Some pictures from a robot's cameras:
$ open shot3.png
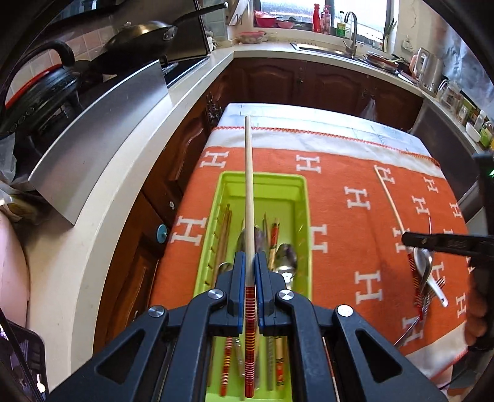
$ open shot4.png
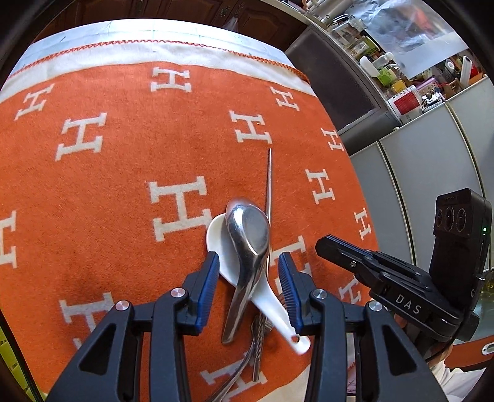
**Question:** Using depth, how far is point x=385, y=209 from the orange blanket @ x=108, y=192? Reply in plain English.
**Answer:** Measured point to point, point x=385, y=209 and the orange blanket @ x=108, y=192 are 73.5 centimeters apart.

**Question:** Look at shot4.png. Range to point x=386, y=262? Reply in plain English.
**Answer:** From where the picture was taken, point x=386, y=262 is about 14.1 centimeters away.

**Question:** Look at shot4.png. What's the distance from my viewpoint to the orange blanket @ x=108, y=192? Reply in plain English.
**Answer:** The camera sees the orange blanket @ x=108, y=192 at a depth of 11.1 centimeters.

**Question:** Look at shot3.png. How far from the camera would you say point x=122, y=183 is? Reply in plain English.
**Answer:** The z-distance from the camera to point x=122, y=183 is 19.7 centimeters.

